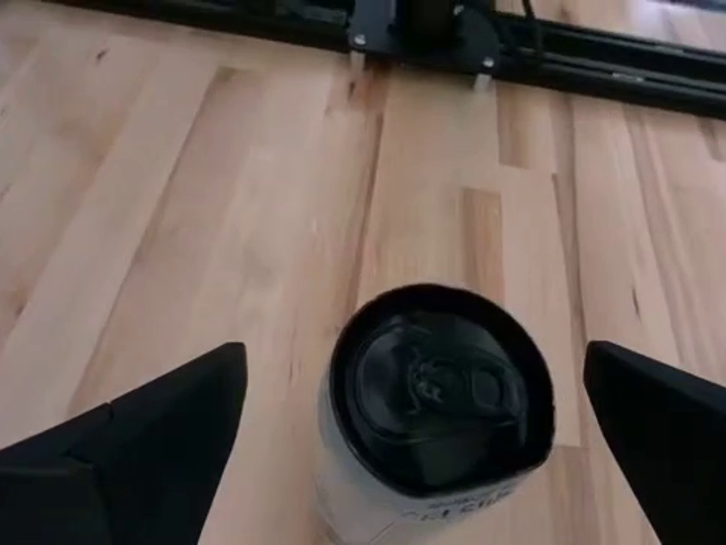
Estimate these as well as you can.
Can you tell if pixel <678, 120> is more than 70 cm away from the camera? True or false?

false

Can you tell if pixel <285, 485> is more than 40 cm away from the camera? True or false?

false

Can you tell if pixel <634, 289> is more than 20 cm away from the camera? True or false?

true

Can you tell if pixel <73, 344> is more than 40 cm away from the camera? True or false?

false

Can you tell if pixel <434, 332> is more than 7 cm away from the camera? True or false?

true

